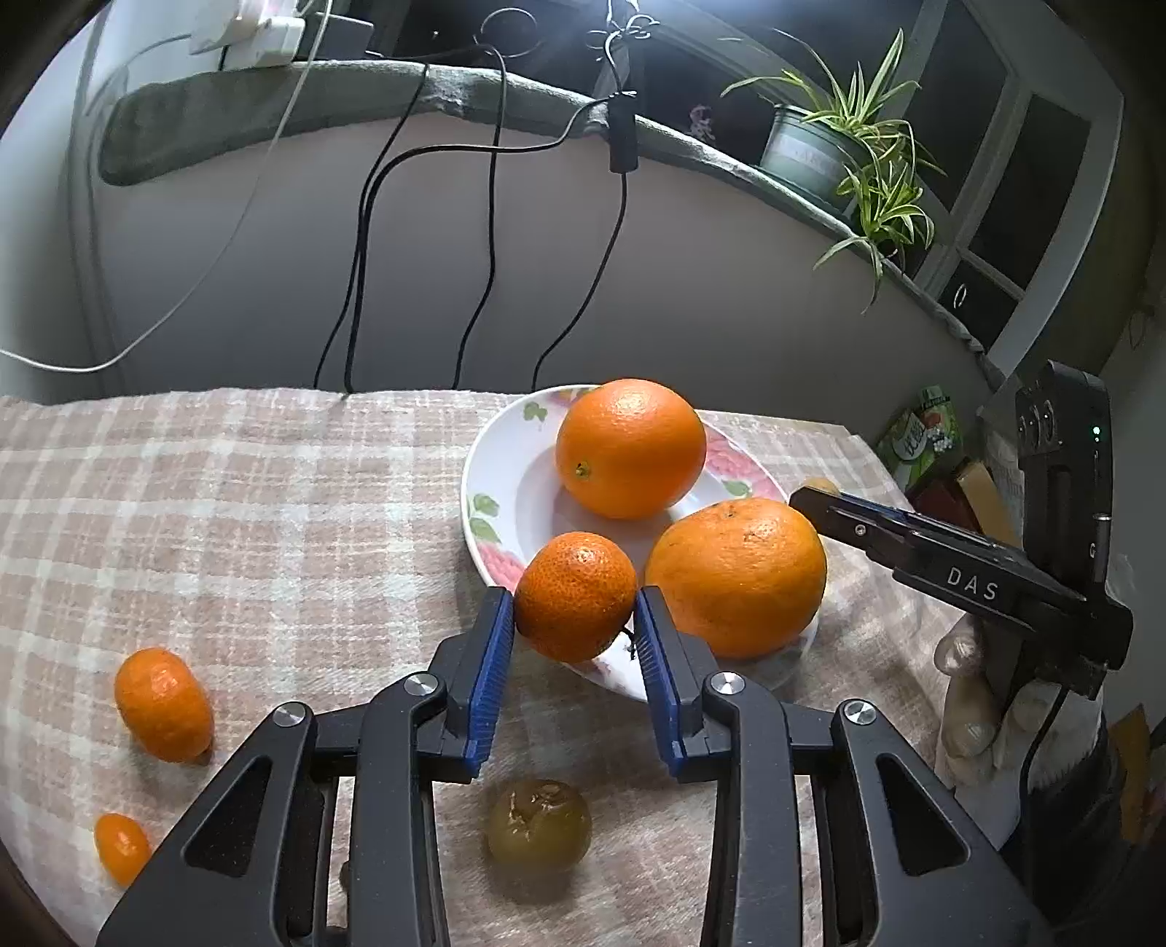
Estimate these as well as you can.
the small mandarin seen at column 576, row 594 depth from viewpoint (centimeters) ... 11
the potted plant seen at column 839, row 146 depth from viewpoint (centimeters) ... 33
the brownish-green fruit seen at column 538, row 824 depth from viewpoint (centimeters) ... 10
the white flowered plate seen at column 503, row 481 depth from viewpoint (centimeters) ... 19
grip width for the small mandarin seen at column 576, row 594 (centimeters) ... 3
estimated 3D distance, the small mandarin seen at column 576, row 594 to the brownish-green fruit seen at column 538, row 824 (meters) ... 0.07
